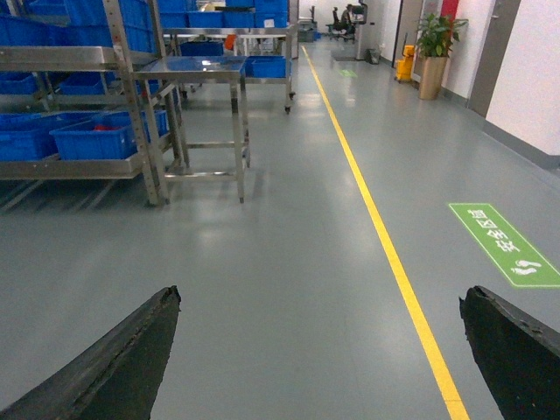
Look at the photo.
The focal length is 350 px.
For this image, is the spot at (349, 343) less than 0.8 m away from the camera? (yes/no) No.
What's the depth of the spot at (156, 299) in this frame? The depth is 0.09 m.
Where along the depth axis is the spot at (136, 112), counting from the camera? Somewhere near 1.85 m.
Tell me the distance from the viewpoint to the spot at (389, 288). Close to 1.53 m.
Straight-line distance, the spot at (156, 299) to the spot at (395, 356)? About 1.31 m.
